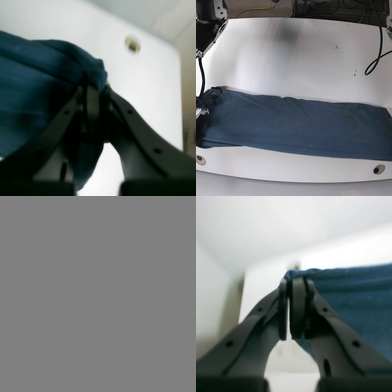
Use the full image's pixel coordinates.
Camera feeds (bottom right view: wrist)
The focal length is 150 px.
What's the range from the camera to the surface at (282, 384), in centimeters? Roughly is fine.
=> Around 40 centimeters
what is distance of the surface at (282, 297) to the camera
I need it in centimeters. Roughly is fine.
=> Around 10 centimeters
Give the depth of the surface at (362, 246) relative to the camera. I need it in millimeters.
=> Around 552 millimeters
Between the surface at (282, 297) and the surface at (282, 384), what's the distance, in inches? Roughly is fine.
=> Around 15 inches
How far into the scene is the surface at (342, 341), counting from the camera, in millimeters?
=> Around 64 millimeters
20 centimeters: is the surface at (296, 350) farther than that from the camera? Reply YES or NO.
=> YES
